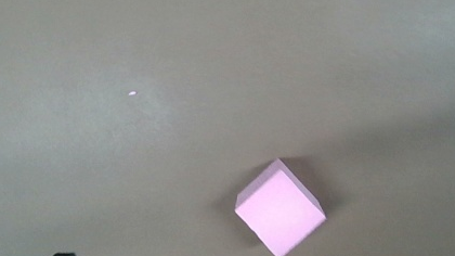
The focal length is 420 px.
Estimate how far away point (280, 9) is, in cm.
43.5
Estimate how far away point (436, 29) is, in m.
0.422
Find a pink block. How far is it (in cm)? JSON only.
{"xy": [278, 207], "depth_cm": 39.0}
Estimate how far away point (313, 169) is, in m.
0.443
